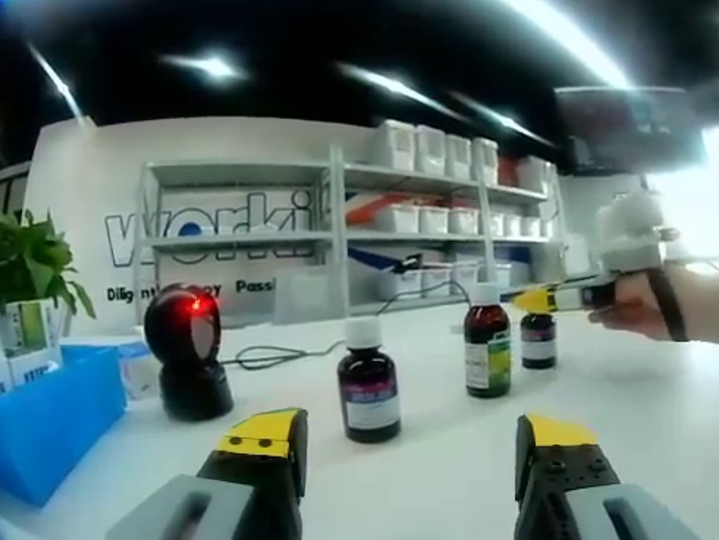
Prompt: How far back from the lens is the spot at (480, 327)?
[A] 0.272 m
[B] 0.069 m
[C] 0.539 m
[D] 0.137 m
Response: A

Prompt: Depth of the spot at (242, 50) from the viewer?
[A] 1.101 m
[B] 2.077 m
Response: B

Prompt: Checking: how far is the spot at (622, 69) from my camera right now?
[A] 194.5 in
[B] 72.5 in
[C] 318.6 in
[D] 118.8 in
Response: B

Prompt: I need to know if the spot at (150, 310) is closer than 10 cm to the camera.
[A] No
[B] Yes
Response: A

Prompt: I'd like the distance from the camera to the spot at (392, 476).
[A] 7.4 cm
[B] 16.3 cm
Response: B

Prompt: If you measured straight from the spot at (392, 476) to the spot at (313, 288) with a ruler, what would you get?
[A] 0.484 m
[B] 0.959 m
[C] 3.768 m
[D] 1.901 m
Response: D

